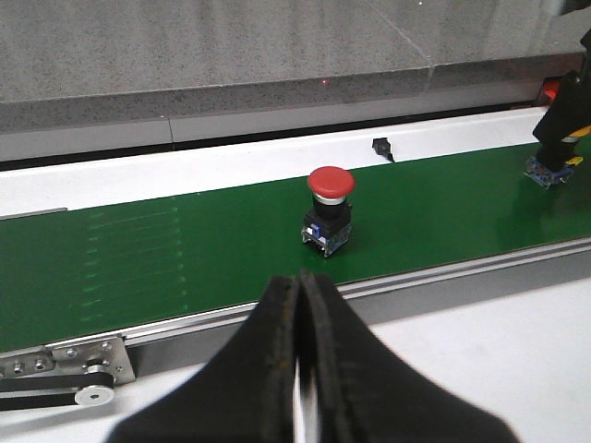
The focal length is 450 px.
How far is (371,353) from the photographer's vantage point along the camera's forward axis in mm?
79

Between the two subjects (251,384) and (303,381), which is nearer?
(251,384)

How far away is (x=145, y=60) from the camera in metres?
0.630

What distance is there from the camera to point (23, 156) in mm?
597

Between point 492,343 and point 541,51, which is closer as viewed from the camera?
point 492,343

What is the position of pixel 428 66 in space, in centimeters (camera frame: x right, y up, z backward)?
(18.5, 18.8, -63.9)

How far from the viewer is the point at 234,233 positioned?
42.4 centimetres

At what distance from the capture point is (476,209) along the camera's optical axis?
0.453 metres

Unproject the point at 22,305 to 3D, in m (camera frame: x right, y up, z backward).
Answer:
(-0.216, -0.082, -0.360)

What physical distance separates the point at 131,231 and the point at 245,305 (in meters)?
0.138

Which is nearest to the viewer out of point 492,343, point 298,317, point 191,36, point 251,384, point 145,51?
point 251,384

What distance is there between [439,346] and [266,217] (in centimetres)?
20.1

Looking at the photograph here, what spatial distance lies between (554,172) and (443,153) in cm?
19.3

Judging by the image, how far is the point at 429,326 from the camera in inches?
17.14

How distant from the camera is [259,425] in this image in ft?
0.187

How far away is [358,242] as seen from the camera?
0.418 meters

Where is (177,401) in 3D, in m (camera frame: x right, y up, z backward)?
(-0.016, -0.028, -0.063)

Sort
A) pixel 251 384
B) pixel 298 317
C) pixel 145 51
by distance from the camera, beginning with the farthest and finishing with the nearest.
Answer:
pixel 145 51, pixel 298 317, pixel 251 384

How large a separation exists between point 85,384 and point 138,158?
1.148ft

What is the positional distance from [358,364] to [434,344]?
38.1 cm

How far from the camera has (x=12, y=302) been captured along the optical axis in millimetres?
362

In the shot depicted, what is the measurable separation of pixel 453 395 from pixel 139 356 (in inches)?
15.30

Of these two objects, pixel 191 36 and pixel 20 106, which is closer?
pixel 20 106
